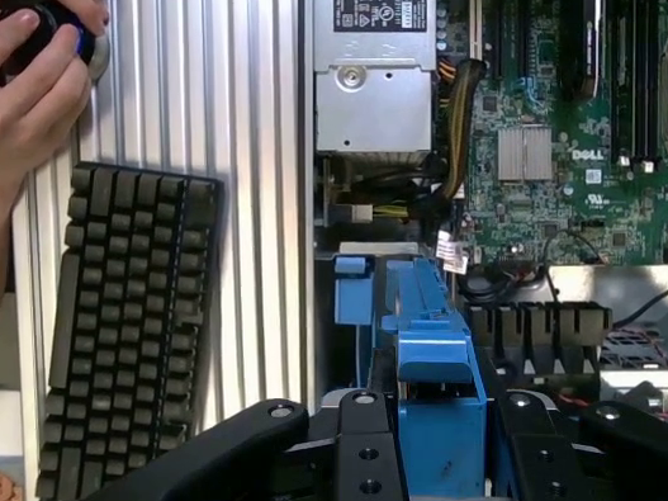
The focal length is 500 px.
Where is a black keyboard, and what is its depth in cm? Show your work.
Position in the image: (137, 261)
Edge pixels: (55, 330), (195, 347)
Size in pixels = √((195 − 55)² + (347 − 330)²) = 141 px
True size ≈ 11.8 cm
Distance from the camera = focal length × true size / size in pixels = 500 × 11.8 / 141 = 41.8 cm
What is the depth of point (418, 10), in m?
0.270
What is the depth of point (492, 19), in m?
0.412
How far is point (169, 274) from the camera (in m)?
0.411
